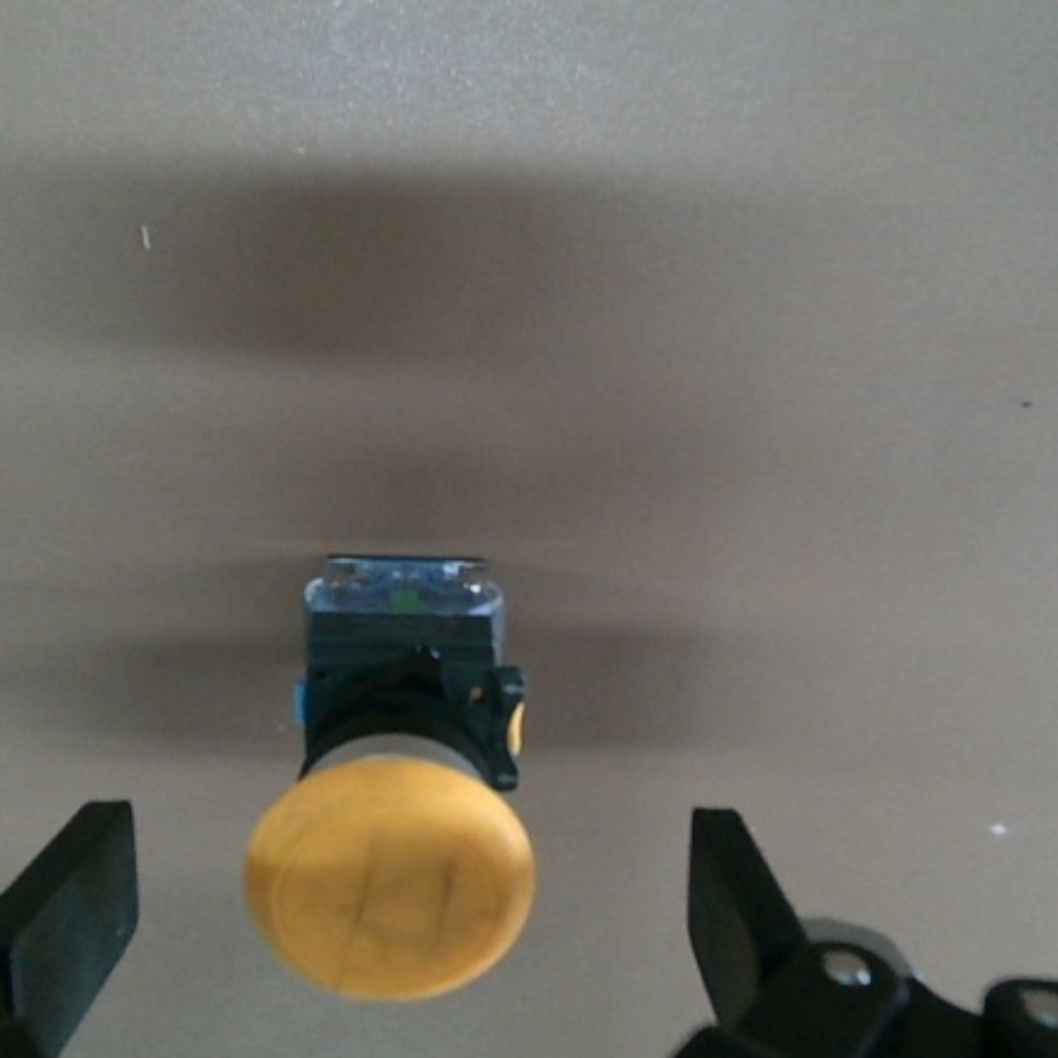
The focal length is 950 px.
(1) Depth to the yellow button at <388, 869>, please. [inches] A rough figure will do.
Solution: 5 inches
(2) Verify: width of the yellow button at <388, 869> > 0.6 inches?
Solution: Yes
